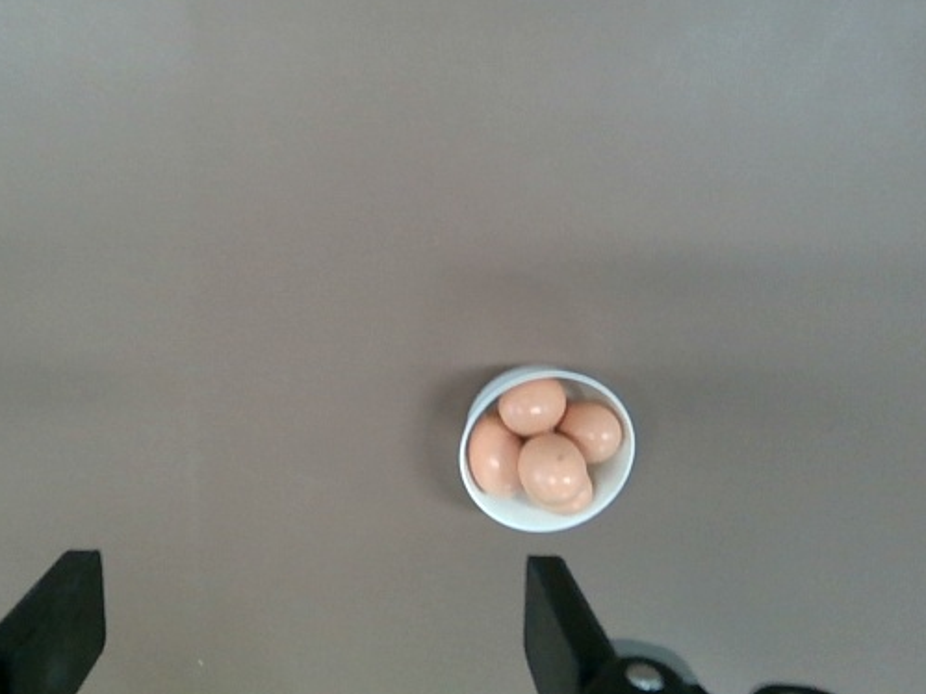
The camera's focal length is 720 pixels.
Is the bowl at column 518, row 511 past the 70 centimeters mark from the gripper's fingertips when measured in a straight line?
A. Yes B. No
B
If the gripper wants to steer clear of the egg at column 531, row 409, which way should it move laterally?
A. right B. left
B
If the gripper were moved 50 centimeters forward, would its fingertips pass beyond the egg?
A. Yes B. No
A
